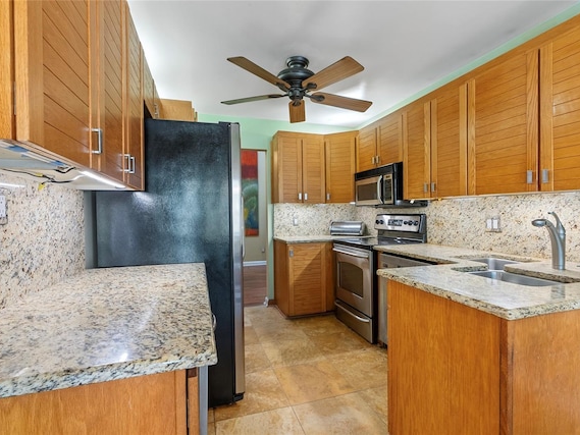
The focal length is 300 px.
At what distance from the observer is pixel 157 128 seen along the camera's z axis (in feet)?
6.04

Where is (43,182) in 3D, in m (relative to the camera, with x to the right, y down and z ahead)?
(-1.02, -0.14, 1.25)

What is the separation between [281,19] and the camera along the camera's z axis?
1.91 metres

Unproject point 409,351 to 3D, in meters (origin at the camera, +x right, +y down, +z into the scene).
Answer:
(0.59, 0.66, 1.45)

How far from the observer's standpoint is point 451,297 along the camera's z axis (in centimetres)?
118

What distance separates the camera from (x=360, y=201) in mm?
3554

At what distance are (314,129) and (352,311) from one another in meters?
2.46

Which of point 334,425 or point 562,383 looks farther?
point 334,425

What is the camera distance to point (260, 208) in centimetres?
709

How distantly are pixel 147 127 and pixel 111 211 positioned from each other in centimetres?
54

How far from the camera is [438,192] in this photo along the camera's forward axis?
2441mm

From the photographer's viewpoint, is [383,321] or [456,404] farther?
[383,321]

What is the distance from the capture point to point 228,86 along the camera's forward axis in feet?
9.48

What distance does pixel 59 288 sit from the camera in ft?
4.16

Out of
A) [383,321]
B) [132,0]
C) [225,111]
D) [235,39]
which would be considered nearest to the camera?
[132,0]

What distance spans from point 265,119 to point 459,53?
234 centimetres

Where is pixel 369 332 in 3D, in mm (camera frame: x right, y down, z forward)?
(757, 1094, 2820)

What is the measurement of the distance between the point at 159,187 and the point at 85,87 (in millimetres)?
1025

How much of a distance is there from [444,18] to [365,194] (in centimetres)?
184

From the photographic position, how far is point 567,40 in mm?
1514

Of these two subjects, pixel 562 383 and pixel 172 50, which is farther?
pixel 172 50

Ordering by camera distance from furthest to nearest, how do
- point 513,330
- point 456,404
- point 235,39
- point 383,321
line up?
point 383,321, point 235,39, point 456,404, point 513,330

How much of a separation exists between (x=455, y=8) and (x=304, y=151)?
2.16m
